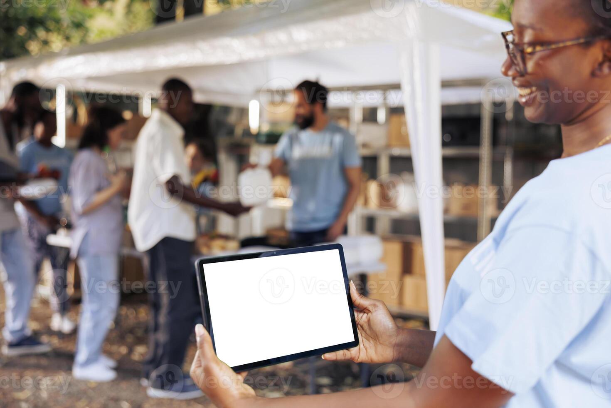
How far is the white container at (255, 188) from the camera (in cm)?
363.9
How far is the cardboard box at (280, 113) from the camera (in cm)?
641.0
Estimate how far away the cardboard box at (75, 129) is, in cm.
573.4
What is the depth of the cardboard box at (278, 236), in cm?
386.7
